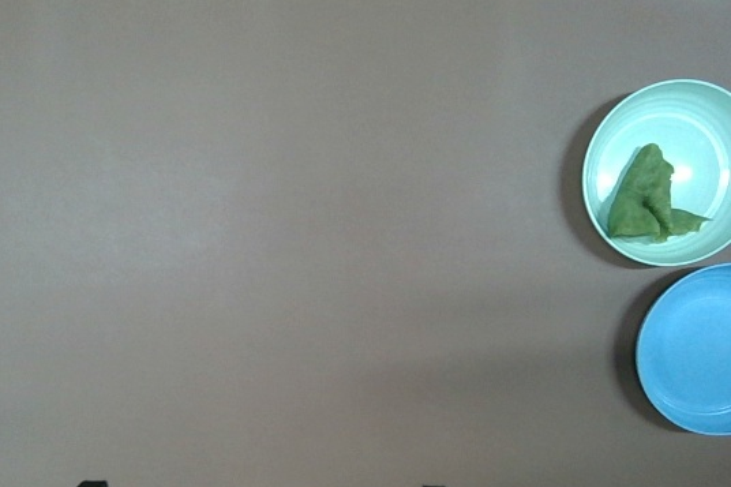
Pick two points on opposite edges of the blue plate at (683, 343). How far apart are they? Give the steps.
Physical size ≈ 17.1 cm
Opposite edges: (683, 278), (683, 427)
Size in pixels = 427 - 278 = 149 px
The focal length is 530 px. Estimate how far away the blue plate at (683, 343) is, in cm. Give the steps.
Distance = focal length × physical size / size in pixels = 530 × 17.1 / 149 = 60.8 cm
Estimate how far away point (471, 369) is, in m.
0.622
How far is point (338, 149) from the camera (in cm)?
59.7
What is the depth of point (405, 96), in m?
0.589
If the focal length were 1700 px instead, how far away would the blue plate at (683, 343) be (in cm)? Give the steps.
Distance = focal length × physical size / size in pixels = 1700 × 17.1 / 149 = 195.1 cm
